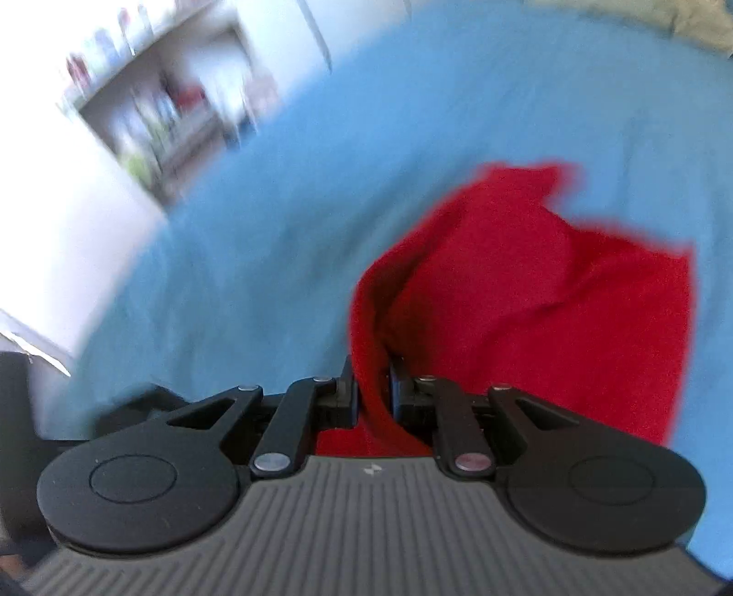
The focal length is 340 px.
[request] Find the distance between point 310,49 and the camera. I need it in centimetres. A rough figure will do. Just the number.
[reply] 74
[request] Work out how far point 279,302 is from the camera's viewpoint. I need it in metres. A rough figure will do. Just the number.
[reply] 0.28
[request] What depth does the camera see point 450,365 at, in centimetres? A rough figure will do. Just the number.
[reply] 19
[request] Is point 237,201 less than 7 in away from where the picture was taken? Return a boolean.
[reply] false
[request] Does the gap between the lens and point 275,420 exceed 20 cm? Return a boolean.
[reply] false
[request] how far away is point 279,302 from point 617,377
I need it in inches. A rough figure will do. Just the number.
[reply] 10
